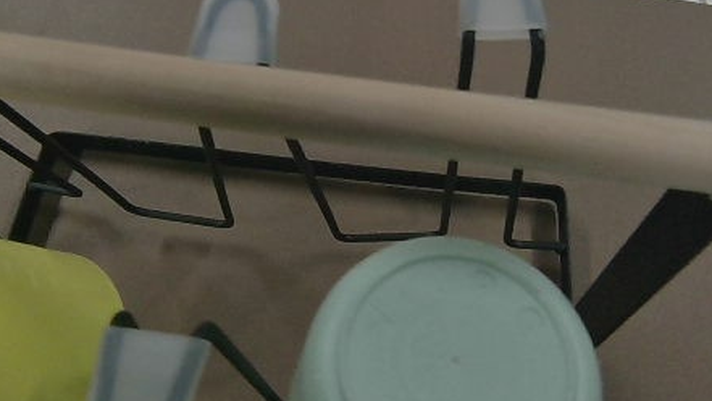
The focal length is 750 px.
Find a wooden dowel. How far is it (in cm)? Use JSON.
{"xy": [556, 138], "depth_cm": 13.6}
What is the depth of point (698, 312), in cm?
29.8
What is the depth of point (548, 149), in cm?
13.6
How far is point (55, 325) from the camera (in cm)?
18.3
